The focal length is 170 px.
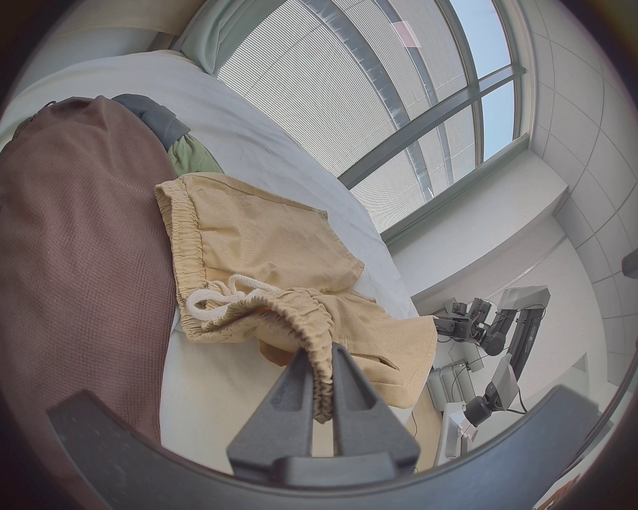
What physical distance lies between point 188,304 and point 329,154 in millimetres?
1509

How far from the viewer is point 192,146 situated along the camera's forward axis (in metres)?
0.194

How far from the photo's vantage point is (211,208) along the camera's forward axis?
0.574ft

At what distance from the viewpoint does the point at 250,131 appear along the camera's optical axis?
0.476 meters

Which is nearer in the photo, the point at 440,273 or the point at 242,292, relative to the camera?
the point at 242,292

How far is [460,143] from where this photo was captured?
1.273 meters

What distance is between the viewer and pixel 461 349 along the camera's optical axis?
180.0cm

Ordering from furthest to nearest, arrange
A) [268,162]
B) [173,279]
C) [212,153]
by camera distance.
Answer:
[268,162]
[212,153]
[173,279]

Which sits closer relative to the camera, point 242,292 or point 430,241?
point 242,292

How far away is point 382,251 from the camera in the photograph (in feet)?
3.642

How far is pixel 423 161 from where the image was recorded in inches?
55.32

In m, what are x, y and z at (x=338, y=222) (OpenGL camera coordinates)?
(0.078, 0.129, -0.663)

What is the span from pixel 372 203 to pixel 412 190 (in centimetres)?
49.7

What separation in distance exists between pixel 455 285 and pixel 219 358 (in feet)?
9.322

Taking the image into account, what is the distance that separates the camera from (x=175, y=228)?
135 mm

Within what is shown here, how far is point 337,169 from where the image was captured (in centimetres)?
147.4

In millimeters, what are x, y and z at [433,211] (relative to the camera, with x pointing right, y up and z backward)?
(1403, 548, -1836)

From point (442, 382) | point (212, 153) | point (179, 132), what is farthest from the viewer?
point (442, 382)

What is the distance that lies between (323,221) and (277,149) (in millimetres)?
365

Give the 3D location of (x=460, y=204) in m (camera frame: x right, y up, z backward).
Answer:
(1.731, 0.624, -1.690)

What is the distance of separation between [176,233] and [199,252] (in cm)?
3.0

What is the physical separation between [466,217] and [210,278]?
2428 mm

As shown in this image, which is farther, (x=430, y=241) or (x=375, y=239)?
(x=430, y=241)
